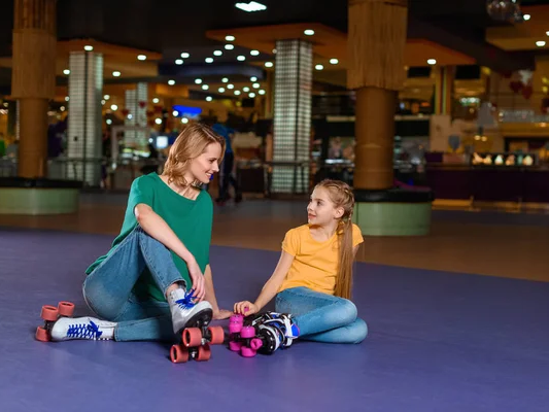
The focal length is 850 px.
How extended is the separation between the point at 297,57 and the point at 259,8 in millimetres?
3573

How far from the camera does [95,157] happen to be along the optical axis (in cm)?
2176

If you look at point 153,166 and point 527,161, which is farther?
point 153,166

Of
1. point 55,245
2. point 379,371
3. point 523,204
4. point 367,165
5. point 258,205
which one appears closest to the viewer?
point 379,371

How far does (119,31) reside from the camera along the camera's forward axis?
725 inches

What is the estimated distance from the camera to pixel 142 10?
15.5 metres

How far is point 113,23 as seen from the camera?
17.3 meters

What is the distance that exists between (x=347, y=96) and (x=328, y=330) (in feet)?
82.3

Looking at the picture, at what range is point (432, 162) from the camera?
19.2 m

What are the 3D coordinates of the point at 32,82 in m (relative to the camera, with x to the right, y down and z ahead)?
(-3.20, -1.63, 11.31)

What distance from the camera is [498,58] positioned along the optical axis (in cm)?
2151

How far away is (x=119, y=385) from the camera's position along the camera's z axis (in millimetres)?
2640

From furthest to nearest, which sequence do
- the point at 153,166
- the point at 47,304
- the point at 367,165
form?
the point at 153,166, the point at 367,165, the point at 47,304

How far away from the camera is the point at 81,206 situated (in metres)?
13.9

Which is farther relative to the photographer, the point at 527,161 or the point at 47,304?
the point at 527,161

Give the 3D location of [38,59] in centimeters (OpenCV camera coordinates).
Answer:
(-311, -194, 1130)

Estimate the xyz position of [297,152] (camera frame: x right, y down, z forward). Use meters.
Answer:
(0.51, -1.20, 19.24)

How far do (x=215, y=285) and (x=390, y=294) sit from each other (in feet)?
3.32

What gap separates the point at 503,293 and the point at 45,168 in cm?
816

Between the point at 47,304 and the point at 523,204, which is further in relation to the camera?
the point at 523,204

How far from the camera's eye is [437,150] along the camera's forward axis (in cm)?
2236

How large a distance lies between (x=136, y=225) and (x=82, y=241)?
15.4 ft

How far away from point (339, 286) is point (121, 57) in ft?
64.3
